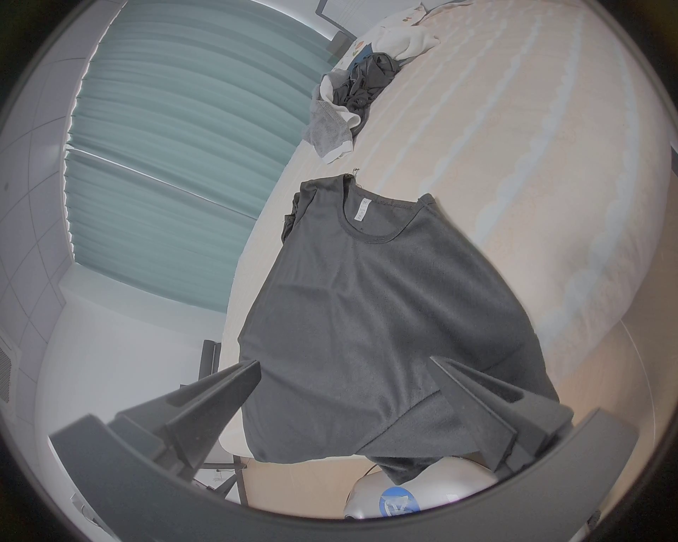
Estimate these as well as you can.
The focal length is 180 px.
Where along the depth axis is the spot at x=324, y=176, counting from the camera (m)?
0.409

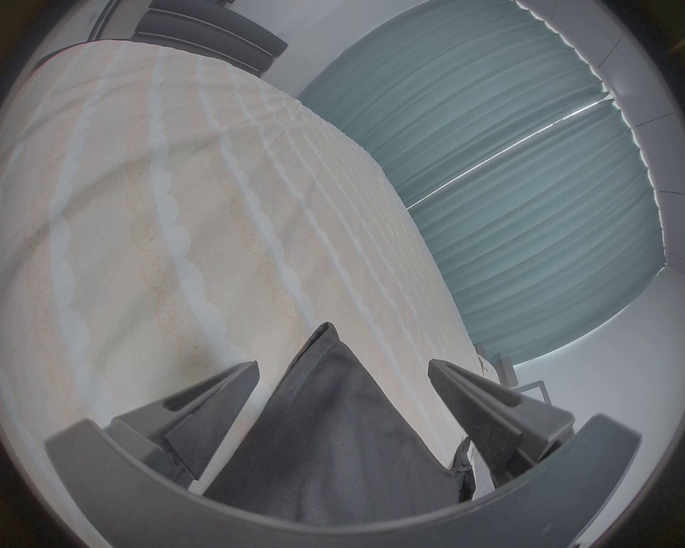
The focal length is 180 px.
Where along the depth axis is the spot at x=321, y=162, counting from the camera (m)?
0.342

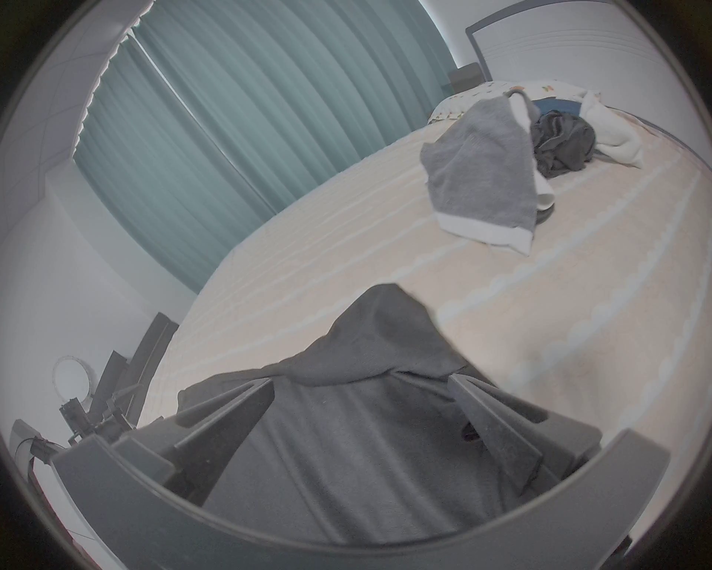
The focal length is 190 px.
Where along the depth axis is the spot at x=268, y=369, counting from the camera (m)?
0.228

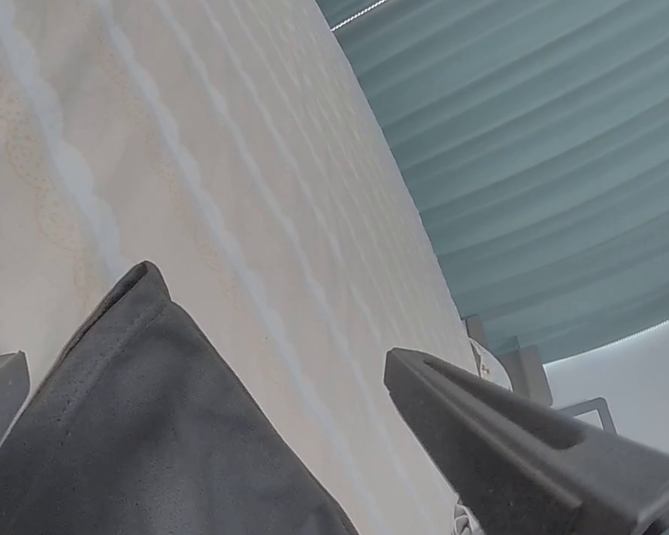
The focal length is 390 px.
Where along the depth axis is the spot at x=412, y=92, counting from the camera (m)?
1.355

